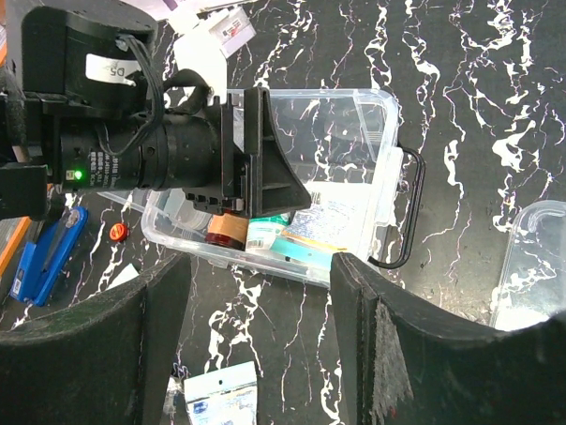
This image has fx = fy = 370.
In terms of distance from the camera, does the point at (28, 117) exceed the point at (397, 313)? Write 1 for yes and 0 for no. 1
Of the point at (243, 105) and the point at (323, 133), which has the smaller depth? The point at (243, 105)
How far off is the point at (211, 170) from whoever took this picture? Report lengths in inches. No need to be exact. Around 11 inches
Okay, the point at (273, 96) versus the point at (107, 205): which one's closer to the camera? The point at (273, 96)
